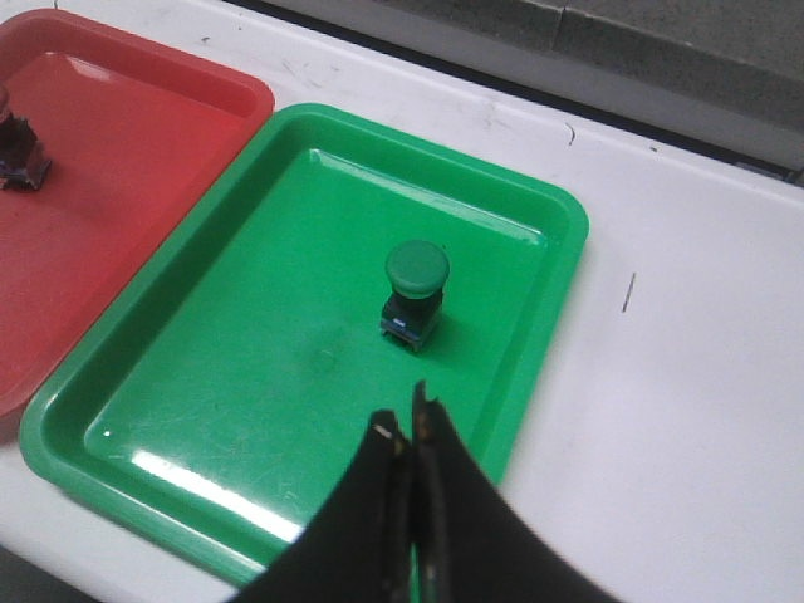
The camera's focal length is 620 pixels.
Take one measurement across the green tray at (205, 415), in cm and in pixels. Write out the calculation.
Actual span ≈ 32.2 cm
Edges: (199, 563), (425, 142)
Span in the image = √((425 - 199)² + (563 - 142)²) = 478 px
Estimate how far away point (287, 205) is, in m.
0.47
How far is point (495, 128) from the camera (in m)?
0.54
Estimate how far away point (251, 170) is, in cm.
46.0
